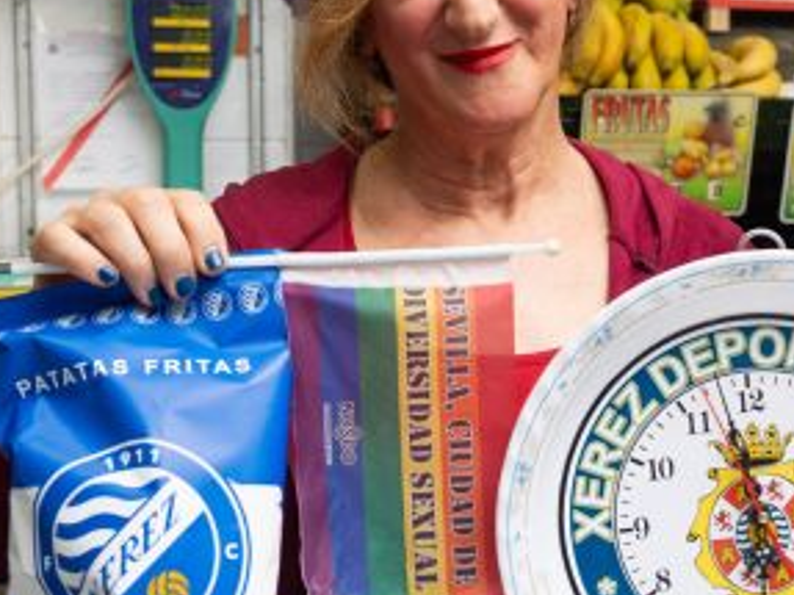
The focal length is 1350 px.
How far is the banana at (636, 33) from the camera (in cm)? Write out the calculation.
Endpoints: (635, 4), (637, 67)
Actual size ≈ 10.6 cm
Size in the image = √((637 − 635)² + (67 − 4)²) = 63 px
Distance from the camera = focal length × actual size ÷ size in the image = 1350 × 10.6 ÷ 63 = 227.1 cm
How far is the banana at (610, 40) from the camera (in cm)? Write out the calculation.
Endpoints: (613, 6), (602, 87)
Actual size ≈ 13.2 cm
Size in the image = √((613 − 602)² + (87 − 6)²) = 82 px
Distance from the camera = focal length × actual size ÷ size in the image = 1350 × 13.2 ÷ 82 = 217.3 cm
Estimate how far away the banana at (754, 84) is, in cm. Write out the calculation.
Endpoints: (731, 88), (780, 74)
Actual size ≈ 8.9 cm
Size in the image = √((780 − 731)² + (88 − 74)²) = 51 px
Distance from the camera = focal length × actual size ÷ size in the image = 1350 × 8.9 ÷ 51 = 235.6 cm
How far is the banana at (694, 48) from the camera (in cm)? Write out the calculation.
Endpoints: (690, 21), (694, 75)
Actual size ≈ 9.4 cm
Size in the image = √((694 − 690)² + (75 − 21)²) = 54 px
Distance from the camera = focal length × actual size ÷ size in the image = 1350 × 9.4 ÷ 54 = 235.0 cm
